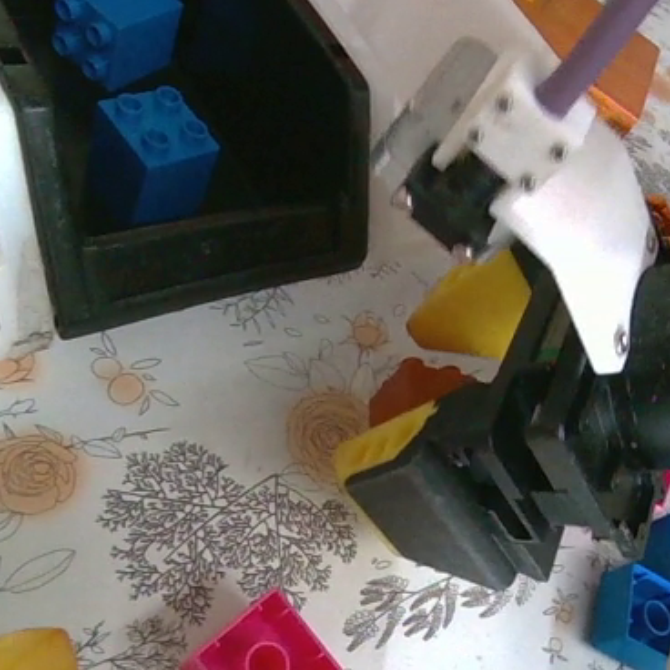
For a robot that picked up the pink brick at pixel (266, 669), which way would it carry it to reach the blue lego at pixel (153, 152), left or right in the frame? Left.
In this image, would the pink brick at pixel (266, 669) be right or left of the blue brick at pixel (117, 28)? Right.
For a robot that picked up the blue lego at pixel (153, 152), which way would it carry it to reach the black container at pixel (263, 70), left or right in the frame? Right.
which way does the pink brick at pixel (266, 669) move in the image to get to the blue lego at pixel (153, 152), up or down? Up.
